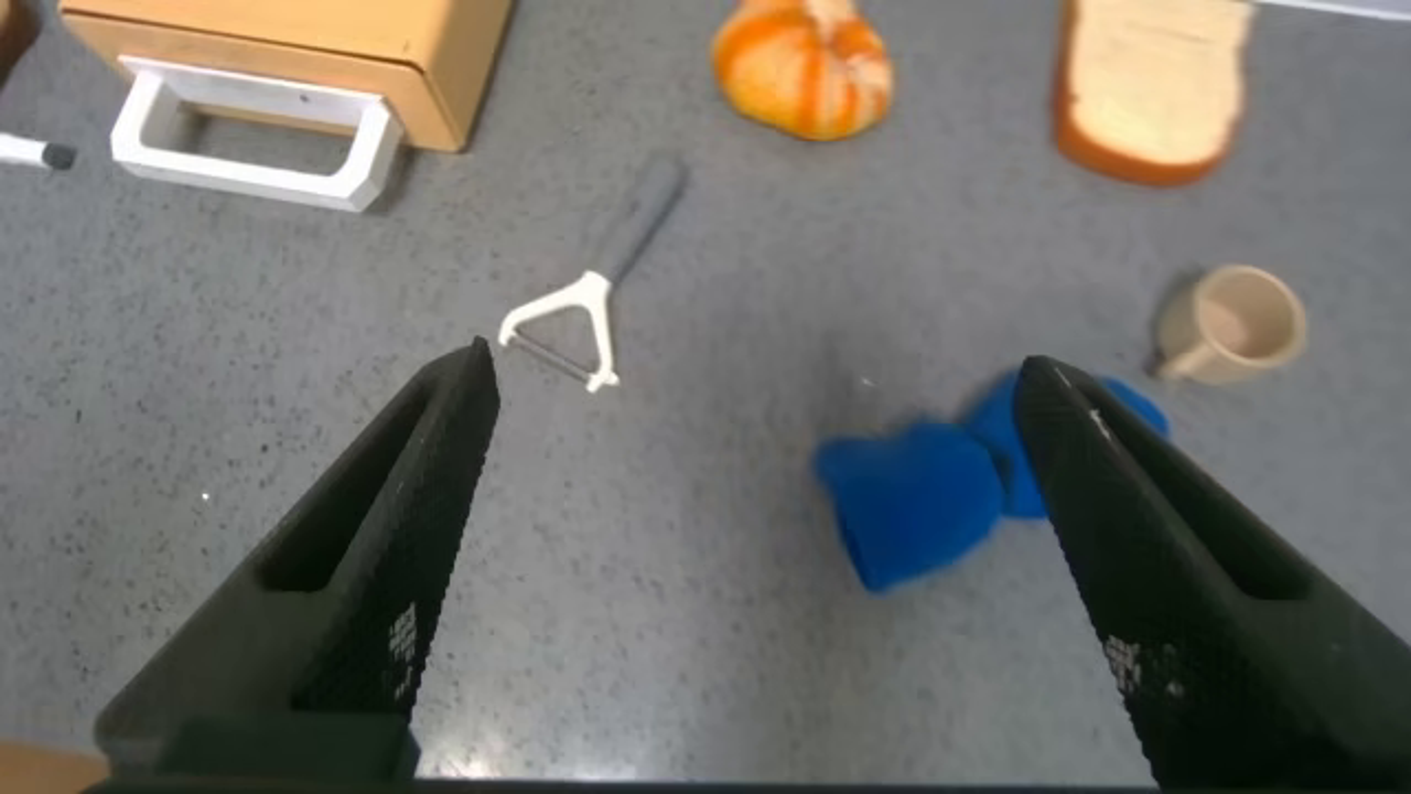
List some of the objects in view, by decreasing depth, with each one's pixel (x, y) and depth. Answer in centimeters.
bread slice: [1149, 91], 42.1 cm
vegetable peeler: [662, 179], 40.5 cm
orange pumpkin: [808, 69], 39.7 cm
beige mug: [1237, 323], 38.2 cm
wooden box: [431, 62], 36.3 cm
blue oven mitt: [991, 422], 34.6 cm

